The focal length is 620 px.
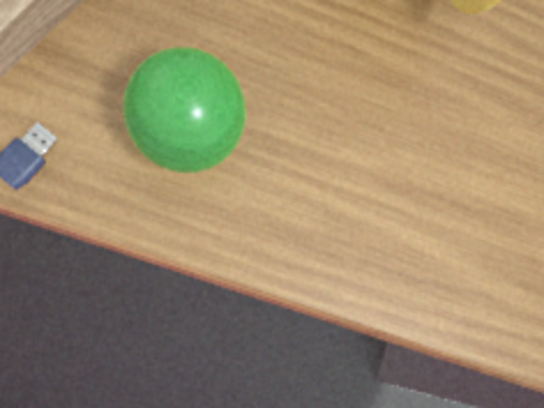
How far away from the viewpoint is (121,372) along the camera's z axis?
40.71 inches

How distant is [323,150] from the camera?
339mm

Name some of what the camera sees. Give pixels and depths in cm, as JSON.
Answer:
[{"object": "USB stick", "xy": [24, 157], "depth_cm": 30.3}, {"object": "ball", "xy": [185, 109], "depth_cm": 27.2}]

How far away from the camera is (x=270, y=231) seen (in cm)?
32.5

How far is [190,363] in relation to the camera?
105.6cm

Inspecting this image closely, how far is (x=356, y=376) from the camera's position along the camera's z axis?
3.609 ft
